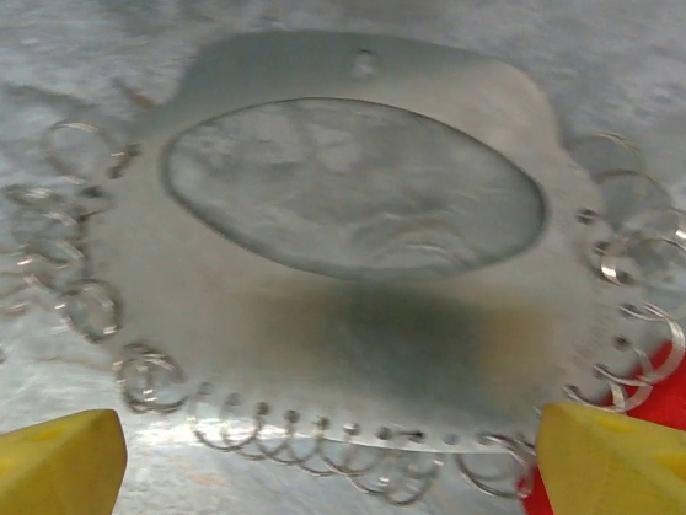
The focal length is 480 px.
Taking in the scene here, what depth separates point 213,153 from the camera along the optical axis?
0.146m

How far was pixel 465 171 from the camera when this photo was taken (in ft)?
0.455

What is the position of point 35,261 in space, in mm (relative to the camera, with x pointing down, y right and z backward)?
(1, -105, -159)

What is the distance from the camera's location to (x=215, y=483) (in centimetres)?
16.3

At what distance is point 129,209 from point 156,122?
0.096ft

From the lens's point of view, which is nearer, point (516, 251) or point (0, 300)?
point (516, 251)

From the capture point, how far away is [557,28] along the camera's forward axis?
0.427 feet

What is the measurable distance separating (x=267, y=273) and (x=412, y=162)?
5.6cm

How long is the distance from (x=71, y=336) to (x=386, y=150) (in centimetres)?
12.3

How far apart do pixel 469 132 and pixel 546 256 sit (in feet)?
0.138

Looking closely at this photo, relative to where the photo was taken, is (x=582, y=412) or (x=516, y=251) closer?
(x=582, y=412)

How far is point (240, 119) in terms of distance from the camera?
0.472ft

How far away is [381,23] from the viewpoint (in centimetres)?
13.5

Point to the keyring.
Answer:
(349, 334)

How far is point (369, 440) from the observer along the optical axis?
0.506 ft

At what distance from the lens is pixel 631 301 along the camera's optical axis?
0.455 feet

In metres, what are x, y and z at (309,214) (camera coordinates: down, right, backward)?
(-0.013, -0.010, -0.146)
